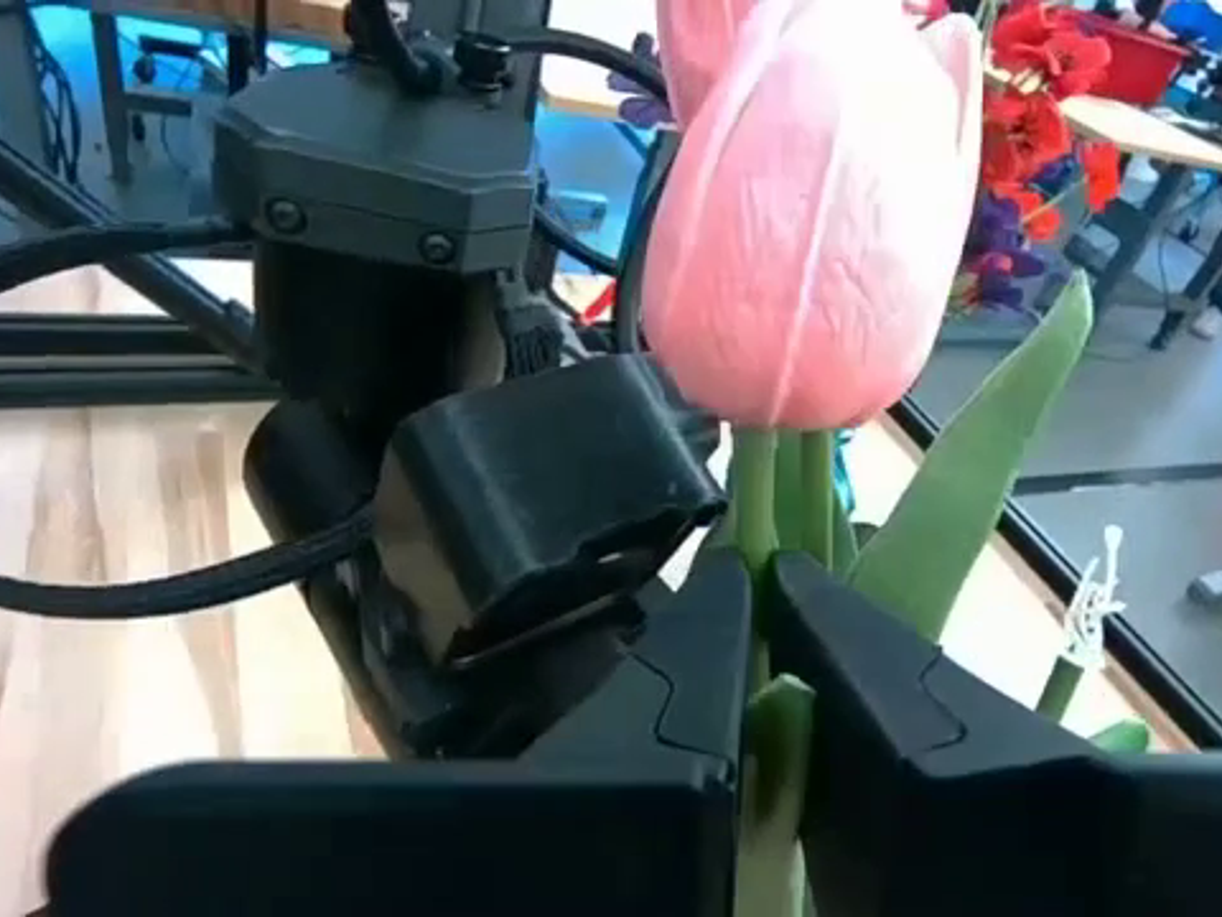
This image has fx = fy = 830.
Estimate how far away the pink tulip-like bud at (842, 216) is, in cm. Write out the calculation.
True span: about 3.5 cm
Endpoints: (671, 174), (960, 246)
Apparent span = sqrt((960 - 671)^2 + (246 - 174)^2) = 298 px
Depth = focal length * true span / apparent span = 830 * 3.5 / 298 = 9.7 cm
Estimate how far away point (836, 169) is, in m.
0.092
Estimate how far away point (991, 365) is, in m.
2.950
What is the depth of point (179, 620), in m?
0.406
